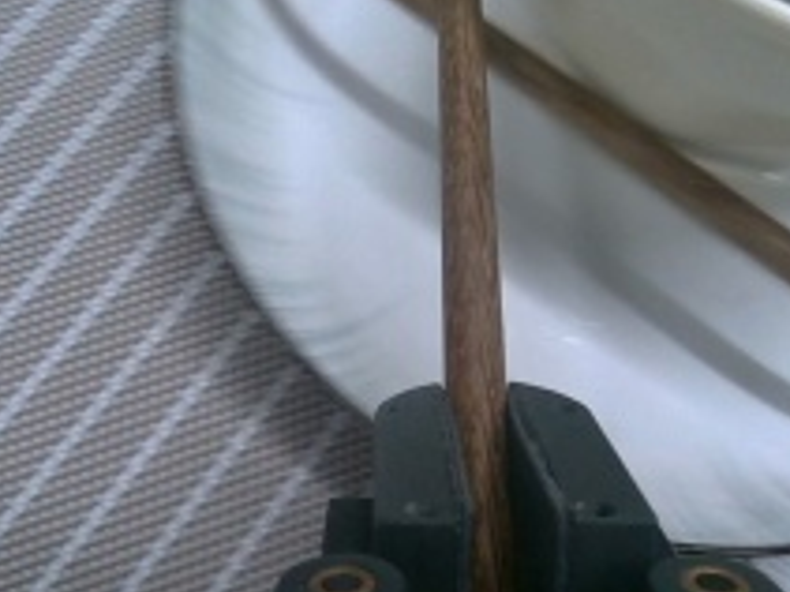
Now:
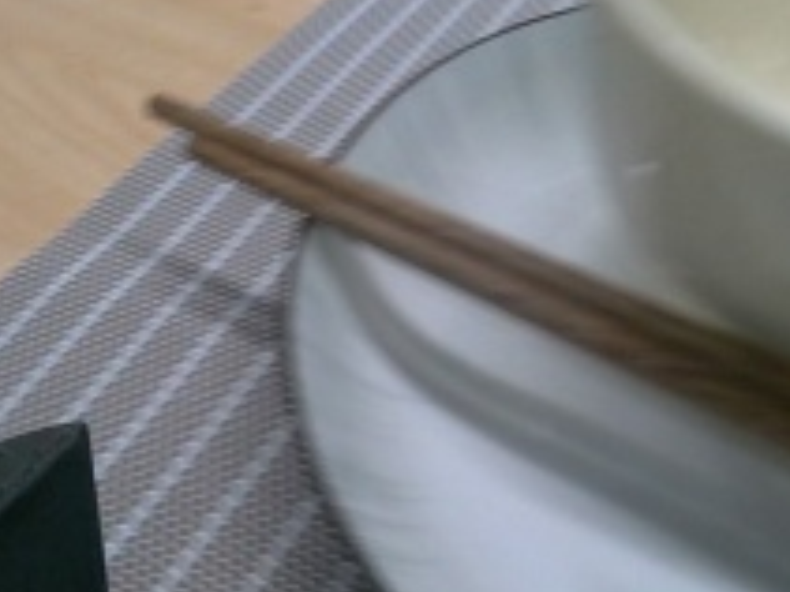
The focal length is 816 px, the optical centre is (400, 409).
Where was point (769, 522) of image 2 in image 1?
[584, 245]
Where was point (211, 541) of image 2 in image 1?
[108, 207]
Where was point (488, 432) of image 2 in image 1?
[360, 136]
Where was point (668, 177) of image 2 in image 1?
out of view
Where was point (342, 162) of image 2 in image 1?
out of view
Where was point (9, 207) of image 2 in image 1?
out of view
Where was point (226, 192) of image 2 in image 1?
out of view
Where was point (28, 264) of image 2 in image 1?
out of view
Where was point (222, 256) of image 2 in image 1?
out of view
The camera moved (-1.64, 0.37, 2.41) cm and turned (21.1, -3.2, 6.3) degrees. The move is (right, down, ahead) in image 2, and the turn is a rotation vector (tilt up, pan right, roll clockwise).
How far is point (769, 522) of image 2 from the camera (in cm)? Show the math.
Match in image 1: (584, 245)
Lens distortion: small
Without the rotation = (584, 245) rotated by (-21.1, 3.2, -6.3) degrees = (628, 526)
Parallax in x = 628 - 769 = -141 px
Pixels from centre = 628 - 400 = 228 px
Depth = (focal length * move right - pixels from centre * move ahead) / parallax = (816 * (-1.64) - 228 * 2.41) / (-141) = (-1338.24 - 549.48) / (-141) = -1887.72 / (-141) = 13.4 cm
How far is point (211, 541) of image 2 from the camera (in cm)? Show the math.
Match in image 1: (108, 207)
Lens distortion: small
Without the rotation = (108, 207) rotated by (-21.1, 3.2, -6.3) degrees = (159, 542)
Parallax in x = 159 - 211 = -52 px
Pixels from centre = 159 - 400 = -241 px
Depth = (focal length * move right - pixels from centre * move ahead) / parallax = (816 * (-1.64) - (-241) * 2.41) / (-52) = (-1338.24 - (-580.81)) / (-52) = -757.43 / (-52) = 14.6 cm
